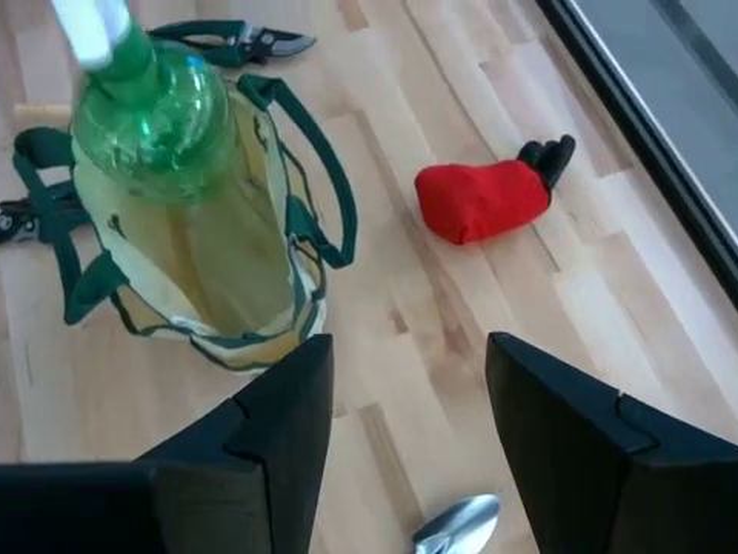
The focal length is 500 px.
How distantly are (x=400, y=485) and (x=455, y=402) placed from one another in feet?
0.25

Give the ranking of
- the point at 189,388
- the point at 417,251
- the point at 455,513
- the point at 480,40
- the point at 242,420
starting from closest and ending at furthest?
the point at 242,420 < the point at 455,513 < the point at 189,388 < the point at 417,251 < the point at 480,40

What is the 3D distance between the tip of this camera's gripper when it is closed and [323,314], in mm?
303

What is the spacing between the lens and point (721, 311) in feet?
1.40

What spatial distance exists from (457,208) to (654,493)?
35.5 centimetres

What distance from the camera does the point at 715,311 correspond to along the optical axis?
428mm

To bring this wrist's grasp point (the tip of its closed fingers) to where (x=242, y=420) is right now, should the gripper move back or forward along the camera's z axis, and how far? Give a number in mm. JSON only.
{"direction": "back", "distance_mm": 42}

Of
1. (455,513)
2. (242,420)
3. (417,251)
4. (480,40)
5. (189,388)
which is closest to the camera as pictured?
(242,420)

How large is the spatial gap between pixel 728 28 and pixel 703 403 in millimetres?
1940

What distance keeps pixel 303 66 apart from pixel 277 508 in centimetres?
51.2

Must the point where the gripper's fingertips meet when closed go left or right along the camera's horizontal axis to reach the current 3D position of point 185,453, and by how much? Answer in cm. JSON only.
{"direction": "left", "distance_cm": 3.3}

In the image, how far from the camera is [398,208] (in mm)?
458

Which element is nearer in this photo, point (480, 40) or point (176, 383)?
point (176, 383)

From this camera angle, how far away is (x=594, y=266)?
0.44m

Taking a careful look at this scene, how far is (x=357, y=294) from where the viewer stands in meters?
0.43

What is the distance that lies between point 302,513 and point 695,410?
0.43m

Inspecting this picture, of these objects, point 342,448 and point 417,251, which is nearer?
point 342,448

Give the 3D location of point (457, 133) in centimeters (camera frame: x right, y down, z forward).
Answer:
(8.6, -14.0, 48.6)

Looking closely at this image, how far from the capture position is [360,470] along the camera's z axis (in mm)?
382

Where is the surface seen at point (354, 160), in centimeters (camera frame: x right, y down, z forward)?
(-1.4, -11.0, 47.4)

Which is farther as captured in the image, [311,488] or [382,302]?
[382,302]

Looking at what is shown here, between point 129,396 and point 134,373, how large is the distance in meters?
0.02

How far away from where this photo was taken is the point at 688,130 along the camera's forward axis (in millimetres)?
1589

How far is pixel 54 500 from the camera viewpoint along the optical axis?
0.04m

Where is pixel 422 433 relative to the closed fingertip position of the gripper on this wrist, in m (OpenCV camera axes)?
(0.030, 0.104, 0.283)

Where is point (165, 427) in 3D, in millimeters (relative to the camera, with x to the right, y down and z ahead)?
(-159, 117, 390)

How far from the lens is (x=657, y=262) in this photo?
44.3cm
